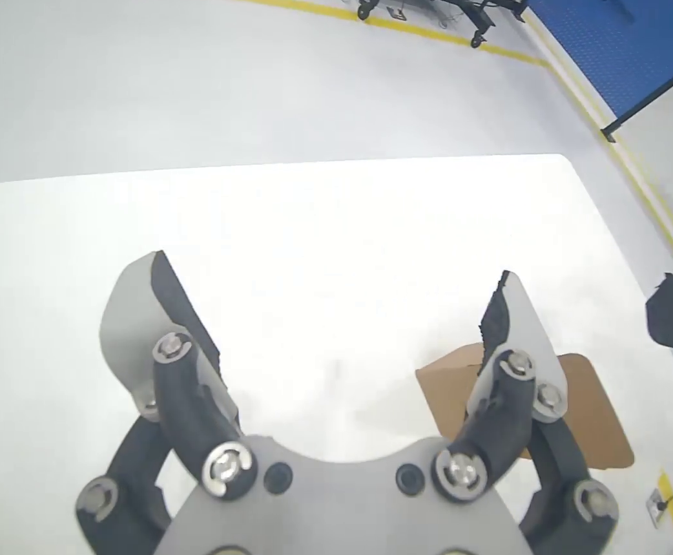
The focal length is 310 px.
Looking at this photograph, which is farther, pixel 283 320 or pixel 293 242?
pixel 293 242

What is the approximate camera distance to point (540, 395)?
79 millimetres

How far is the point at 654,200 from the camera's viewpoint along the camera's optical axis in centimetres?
224.1

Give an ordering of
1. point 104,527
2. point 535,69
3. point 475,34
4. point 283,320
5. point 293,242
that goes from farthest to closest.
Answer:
point 535,69 → point 475,34 → point 293,242 → point 283,320 → point 104,527

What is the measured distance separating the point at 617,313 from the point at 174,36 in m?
1.688

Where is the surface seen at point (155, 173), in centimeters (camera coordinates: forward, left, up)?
(29.6, 17.7, 10.1)

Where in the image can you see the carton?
[581,406]

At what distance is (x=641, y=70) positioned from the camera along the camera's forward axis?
6.797 feet

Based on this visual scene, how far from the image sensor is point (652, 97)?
206.3cm

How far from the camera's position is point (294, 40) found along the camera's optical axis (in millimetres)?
1411

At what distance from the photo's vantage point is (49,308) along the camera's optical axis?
0.229 meters

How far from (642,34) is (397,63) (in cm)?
216.3

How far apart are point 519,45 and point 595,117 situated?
36.70 inches

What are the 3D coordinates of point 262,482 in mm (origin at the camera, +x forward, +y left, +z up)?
(58, 14, -38)

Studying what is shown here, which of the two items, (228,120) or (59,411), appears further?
(228,120)

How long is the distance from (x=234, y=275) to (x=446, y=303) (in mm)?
256

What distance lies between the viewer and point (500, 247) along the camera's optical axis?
0.465 metres

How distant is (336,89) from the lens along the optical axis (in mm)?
1384
